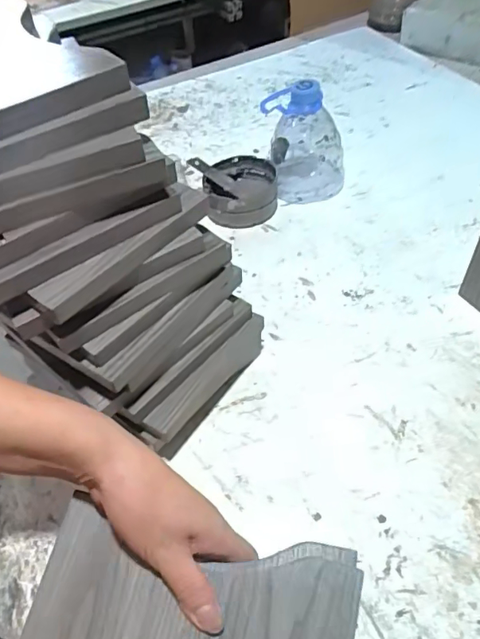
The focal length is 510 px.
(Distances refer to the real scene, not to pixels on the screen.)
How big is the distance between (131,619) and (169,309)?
21.0cm

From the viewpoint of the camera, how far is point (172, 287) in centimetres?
37.9

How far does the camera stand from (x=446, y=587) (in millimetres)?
345

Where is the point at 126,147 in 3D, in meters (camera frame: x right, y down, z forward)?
(-0.070, -0.105, 0.317)

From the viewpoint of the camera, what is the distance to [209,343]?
42.9 cm

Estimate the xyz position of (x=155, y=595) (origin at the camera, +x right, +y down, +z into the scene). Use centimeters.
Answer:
(-5.2, 16.9, 29.7)

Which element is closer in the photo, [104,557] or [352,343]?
[104,557]

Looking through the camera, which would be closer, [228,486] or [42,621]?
[42,621]

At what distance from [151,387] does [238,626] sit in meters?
0.18

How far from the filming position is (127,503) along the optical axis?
11.55 inches

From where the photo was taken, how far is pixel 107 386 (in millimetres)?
350

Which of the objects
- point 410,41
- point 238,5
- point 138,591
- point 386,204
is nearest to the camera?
point 138,591

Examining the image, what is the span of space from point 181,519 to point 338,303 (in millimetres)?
308

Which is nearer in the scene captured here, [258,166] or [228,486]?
[228,486]

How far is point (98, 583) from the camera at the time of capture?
0.31 m

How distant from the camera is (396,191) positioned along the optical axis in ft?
2.19

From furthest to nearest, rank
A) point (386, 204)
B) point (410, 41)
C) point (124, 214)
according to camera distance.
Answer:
point (410, 41)
point (386, 204)
point (124, 214)

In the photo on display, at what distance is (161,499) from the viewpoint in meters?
0.30

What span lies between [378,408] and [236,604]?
21.6cm

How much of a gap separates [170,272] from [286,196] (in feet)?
1.09

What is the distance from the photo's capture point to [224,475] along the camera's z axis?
409mm

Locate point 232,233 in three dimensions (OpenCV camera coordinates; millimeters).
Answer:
(-10, -103, 625)

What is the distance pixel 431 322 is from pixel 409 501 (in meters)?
0.19
